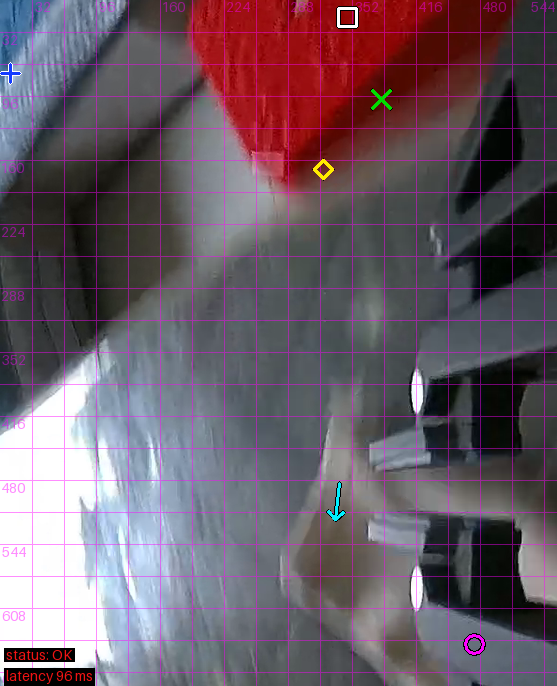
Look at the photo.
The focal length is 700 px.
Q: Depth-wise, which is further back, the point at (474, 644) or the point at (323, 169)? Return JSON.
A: {"result": "point at (323, 169)"}
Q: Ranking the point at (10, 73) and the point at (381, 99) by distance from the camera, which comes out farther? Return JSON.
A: {"result": "point at (10, 73)"}
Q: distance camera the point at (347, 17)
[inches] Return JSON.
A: {"result_in": 20.9}
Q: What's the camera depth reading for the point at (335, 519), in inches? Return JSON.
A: {"result_in": 9.1}
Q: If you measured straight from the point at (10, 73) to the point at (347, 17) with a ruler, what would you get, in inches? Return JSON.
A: {"result_in": 40.8}
